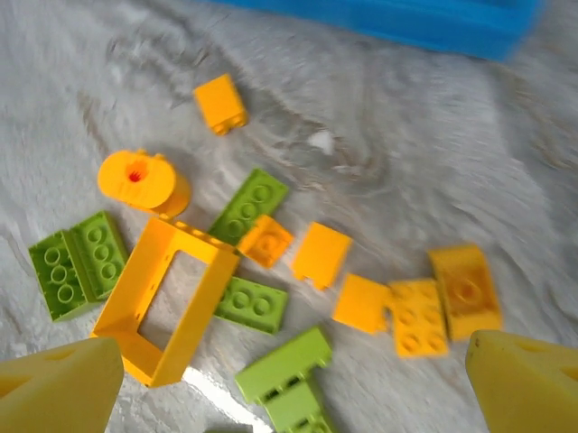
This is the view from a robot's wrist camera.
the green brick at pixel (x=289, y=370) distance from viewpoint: 0.221 meters.
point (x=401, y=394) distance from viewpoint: 0.238 meters.
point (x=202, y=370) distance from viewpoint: 0.259 meters.
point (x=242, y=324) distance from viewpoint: 0.250 meters.
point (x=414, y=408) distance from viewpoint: 0.235 meters.
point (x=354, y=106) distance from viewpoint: 0.282 meters.
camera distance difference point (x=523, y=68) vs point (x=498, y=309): 0.050 meters.
